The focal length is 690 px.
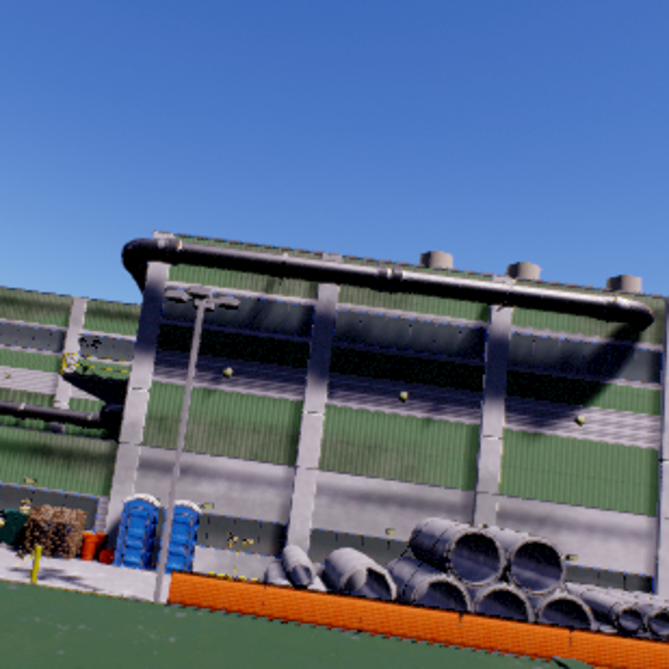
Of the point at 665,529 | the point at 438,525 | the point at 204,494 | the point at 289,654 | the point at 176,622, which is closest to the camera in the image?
the point at 289,654

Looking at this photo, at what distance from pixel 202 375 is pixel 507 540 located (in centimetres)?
1449

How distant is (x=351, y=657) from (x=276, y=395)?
2773 cm

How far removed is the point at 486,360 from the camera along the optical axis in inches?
1289

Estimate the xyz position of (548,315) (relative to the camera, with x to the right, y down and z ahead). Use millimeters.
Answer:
(9681, -782, 33706)

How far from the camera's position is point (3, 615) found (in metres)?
3.45

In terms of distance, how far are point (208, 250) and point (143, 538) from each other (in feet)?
41.9

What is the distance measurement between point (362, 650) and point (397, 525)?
2775 centimetres

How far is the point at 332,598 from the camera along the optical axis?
2112 cm

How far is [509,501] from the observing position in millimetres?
31729

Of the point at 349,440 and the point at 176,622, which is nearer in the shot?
the point at 176,622

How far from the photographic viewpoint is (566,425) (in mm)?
32731

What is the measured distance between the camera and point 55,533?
2755 cm

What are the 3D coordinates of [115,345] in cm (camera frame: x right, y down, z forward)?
(-1539, 86, 4687)

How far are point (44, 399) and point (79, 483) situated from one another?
1816 centimetres

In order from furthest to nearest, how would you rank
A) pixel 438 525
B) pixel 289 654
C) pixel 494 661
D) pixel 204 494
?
pixel 204 494 → pixel 438 525 → pixel 494 661 → pixel 289 654

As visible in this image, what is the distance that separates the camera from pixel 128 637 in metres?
3.45

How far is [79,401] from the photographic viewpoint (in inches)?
1798

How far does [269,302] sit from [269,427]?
587cm

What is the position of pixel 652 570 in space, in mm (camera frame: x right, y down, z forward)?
(13610, 10382, 31859)

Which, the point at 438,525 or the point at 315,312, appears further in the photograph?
the point at 315,312

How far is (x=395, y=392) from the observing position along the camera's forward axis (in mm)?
32111

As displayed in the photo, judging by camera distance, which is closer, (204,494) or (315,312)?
(204,494)
